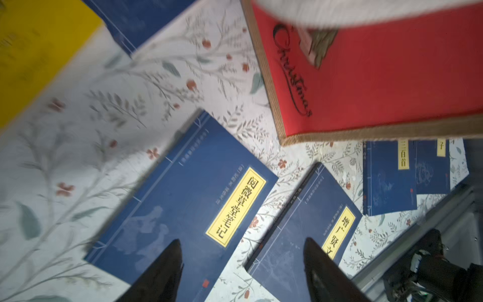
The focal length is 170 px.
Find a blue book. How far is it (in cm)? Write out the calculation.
Pixel: (197, 202)
Opposite edges: (143, 184), (231, 254)
Apparent span = sqrt((231 - 143)**2 + (254 - 184)**2) = 112 px
Actual span ~ 12.9 cm
Depth = focal length * actual span / apparent span = 170 * 12.9 / 112 = 19.6 cm
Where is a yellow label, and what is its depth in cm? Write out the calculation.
Pixel: (227, 221)
Opposite edges: (227, 200), (246, 213)
Apparent span = sqrt((246 - 227)**2 + (213 - 200)**2) = 23 px
Actual span ~ 2.9 cm
Depth = focal length * actual span / apparent span = 170 * 2.9 / 23 = 21.4 cm
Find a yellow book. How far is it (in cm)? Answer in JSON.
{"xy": [46, 28], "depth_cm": 14.4}
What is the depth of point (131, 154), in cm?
18.4
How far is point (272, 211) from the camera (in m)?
0.25
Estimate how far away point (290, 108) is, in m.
0.23
